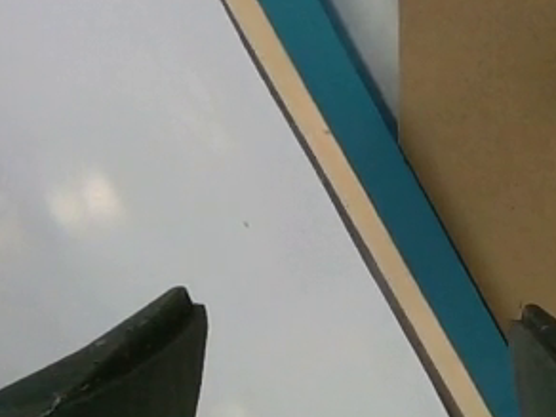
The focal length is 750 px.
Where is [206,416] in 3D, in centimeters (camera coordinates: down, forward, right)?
(13.4, 48.8, -4.5)

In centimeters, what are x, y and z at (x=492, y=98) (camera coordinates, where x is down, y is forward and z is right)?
(-3.0, 19.9, 5.9)

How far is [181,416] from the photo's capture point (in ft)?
0.441

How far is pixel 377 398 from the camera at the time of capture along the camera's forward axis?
34.0cm

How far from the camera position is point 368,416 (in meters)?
0.354

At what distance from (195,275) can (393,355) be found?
14.6cm

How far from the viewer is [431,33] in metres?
0.204

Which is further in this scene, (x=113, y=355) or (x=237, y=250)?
(x=237, y=250)

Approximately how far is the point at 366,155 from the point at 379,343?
0.372ft

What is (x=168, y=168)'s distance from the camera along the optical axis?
377 millimetres

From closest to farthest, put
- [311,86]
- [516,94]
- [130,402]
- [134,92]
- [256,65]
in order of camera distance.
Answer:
[130,402] < [516,94] < [311,86] < [256,65] < [134,92]

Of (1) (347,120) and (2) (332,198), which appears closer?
(1) (347,120)

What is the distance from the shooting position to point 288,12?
8.77 inches

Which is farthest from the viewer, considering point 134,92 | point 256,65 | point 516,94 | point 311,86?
point 134,92

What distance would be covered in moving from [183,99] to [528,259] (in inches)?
6.80

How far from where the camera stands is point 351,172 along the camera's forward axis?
22.7 cm

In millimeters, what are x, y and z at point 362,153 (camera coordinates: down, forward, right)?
(-17, 228, 26)

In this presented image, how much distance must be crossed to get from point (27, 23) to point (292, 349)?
8.62 inches

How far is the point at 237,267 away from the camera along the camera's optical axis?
377 millimetres

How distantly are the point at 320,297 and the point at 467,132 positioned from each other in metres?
0.138

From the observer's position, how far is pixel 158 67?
1.093 ft

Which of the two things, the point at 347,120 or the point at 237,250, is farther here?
the point at 237,250
